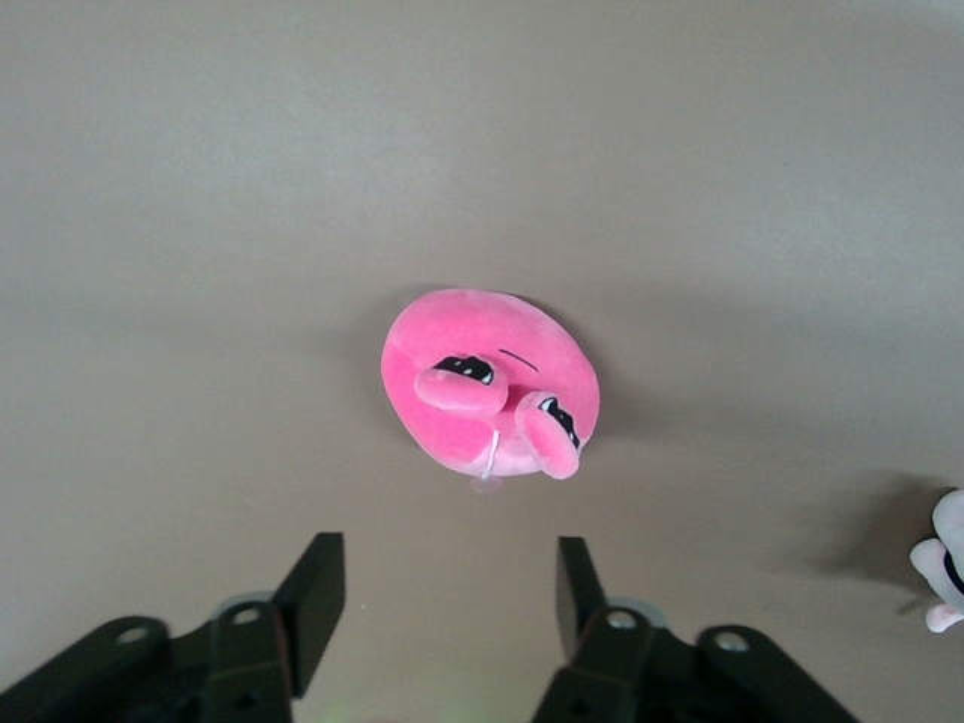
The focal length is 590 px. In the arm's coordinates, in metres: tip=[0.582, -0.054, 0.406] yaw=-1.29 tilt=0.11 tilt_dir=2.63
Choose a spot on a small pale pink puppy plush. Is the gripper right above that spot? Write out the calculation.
Small pale pink puppy plush: pixel (490, 384)
Where the gripper would land: (496, 408)
Gap right in the image ≈ -0.004 m
Gap up in the image ≈ 0.015 m
Image right, in the arm's axes = (cos(yaw), sin(yaw)) = (cos(-1.29), sin(-1.29)) = (0.277, -0.961)
Image up, in the arm's axes = (-sin(yaw), cos(yaw)) = (0.961, 0.277)
Move = gap right · image right + gap up · image up = -0.004 · (0.277, -0.961) + 0.015 · (0.961, 0.277) = (0.013, 0.008) m
Goal = tip + move = (0.582, -0.054) + (0.013, 0.008) = (0.595, -0.046) m
Distance to move = √(0.013² + 0.008²) = 0.015 m
Lined up (within 0.02 m)? 0.015 < 0.02, so yes
